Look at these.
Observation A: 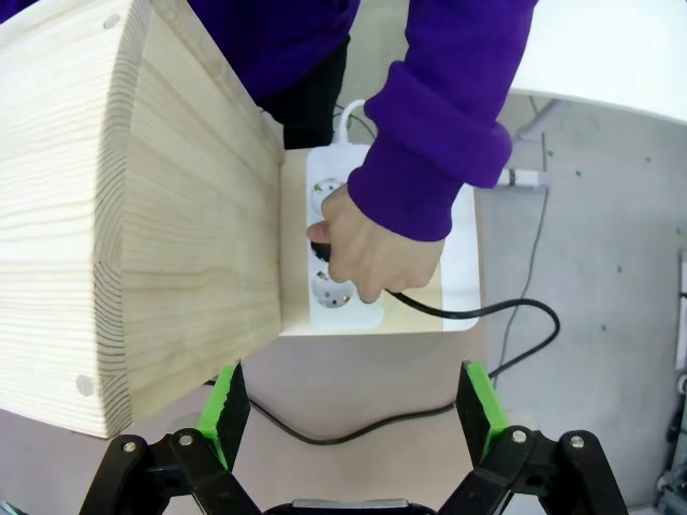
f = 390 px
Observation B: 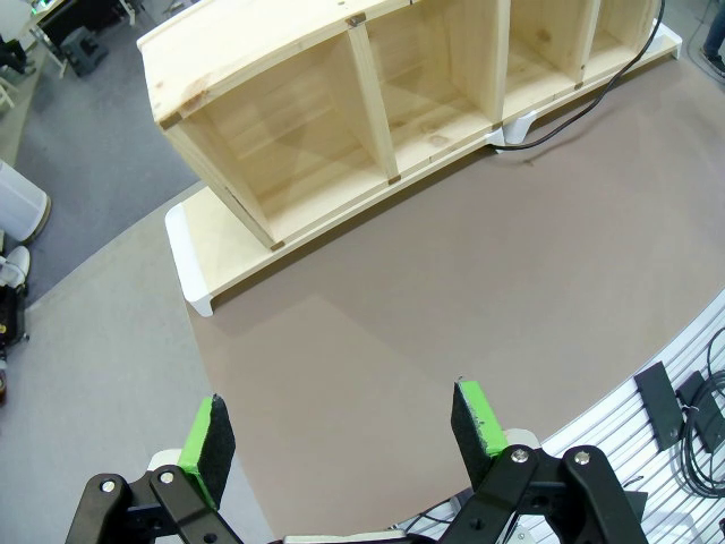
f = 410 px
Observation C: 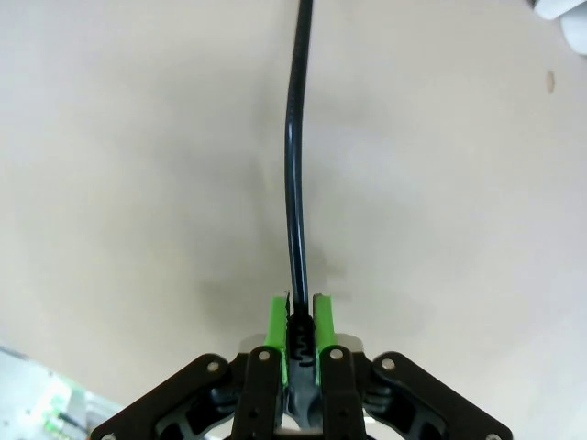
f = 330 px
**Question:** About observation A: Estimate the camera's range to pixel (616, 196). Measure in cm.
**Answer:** roughly 130.2 cm

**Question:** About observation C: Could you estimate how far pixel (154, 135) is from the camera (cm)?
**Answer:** roughly 16.4 cm

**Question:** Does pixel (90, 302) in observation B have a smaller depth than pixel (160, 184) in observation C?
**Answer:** no

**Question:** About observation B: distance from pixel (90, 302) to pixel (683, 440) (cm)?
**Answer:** roughly 227.9 cm

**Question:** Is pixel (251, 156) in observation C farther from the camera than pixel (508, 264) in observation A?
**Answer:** no

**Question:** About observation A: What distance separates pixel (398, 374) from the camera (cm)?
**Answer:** roughly 43.8 cm

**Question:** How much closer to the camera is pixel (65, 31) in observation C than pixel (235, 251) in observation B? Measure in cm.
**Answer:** 45.2 cm

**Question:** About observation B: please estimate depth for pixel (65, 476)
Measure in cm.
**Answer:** roughly 142.3 cm

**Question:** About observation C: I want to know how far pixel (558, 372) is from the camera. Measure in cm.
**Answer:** roughly 24.4 cm

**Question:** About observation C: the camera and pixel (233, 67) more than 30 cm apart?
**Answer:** no

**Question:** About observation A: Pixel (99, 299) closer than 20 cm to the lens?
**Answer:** yes

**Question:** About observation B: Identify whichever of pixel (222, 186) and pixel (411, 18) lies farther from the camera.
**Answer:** pixel (411, 18)

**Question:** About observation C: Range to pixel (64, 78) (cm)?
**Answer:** roughly 14.9 cm

